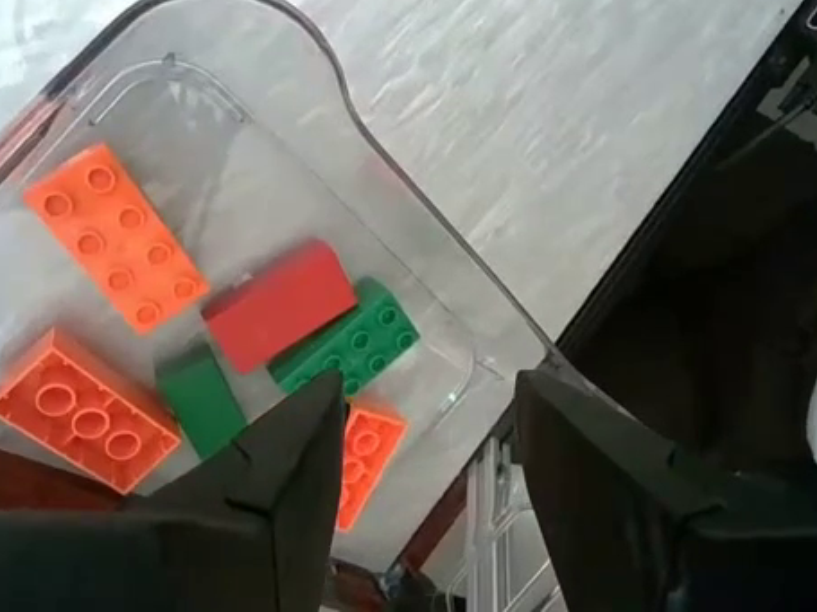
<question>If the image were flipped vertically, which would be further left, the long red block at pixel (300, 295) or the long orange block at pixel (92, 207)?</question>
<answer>the long orange block</answer>
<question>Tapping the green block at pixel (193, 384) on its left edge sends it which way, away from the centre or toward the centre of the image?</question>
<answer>toward the centre</answer>
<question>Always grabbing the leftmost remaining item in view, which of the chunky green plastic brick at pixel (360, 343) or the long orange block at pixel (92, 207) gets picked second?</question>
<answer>the chunky green plastic brick</answer>
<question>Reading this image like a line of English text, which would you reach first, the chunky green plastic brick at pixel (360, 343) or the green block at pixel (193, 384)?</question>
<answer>the green block</answer>
